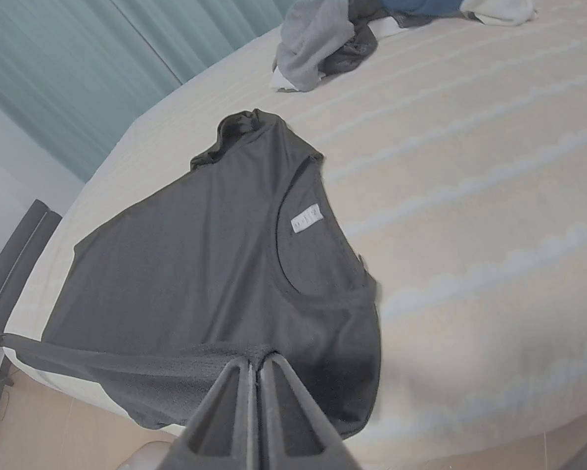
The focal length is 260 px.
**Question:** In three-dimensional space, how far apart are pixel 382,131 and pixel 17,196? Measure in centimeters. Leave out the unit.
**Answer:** 277.2

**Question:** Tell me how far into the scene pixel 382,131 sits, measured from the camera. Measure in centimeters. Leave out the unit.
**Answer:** 27.8

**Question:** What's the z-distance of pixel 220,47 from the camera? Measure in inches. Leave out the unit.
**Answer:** 50.4

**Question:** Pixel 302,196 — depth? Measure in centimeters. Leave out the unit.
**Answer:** 27.1

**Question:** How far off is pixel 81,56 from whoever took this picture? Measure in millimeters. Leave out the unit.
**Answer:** 1154

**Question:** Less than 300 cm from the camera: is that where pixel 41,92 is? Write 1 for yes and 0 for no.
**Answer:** 1

